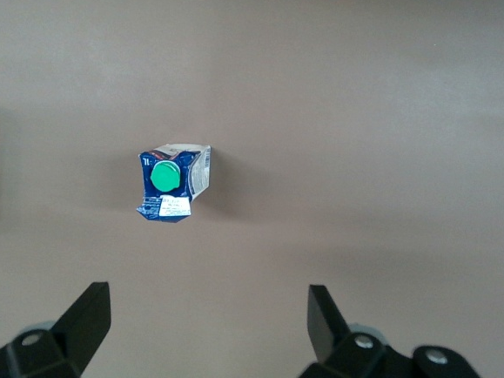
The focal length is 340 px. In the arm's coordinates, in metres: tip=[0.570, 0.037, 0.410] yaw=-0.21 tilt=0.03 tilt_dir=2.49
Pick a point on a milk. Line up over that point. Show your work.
Milk: pixel (171, 182)
Going straight down, the gripper lands at: (232, 180)
Gap right in the image ≈ -0.062 m
Gap up in the image ≈ 0.027 m
Image right, in the arm's axes = (cos(yaw), sin(yaw)) = (cos(-0.21), sin(-0.21)) = (0.978, -0.208)
Image up, in the arm's axes = (-sin(yaw), cos(yaw)) = (0.208, 0.978)
Move = gap right × image right + gap up × image up = -0.062 × (0.978, -0.208) + 0.027 × (0.208, 0.978) = (-0.055, 0.039) m
Goal = tip + move = (0.570, 0.037) + (-0.055, 0.039) = (0.515, 0.076) m
Length of the move = √((-0.055)² + 0.039²) = 0.067 m
Lined up before moving (within 0.02 m)? 0.067 ≥ 0.02, so no
